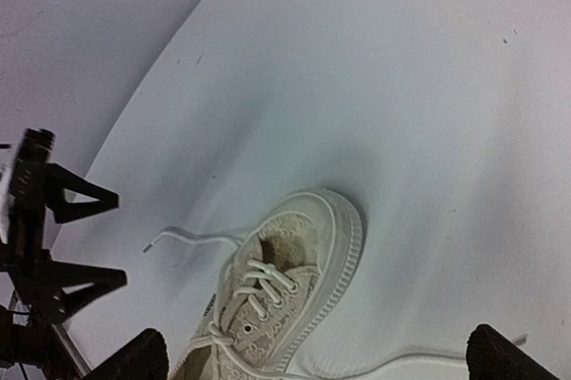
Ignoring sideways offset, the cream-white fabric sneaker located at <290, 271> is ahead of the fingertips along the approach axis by fourteen centimetres.
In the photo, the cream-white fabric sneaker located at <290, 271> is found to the left of the gripper.
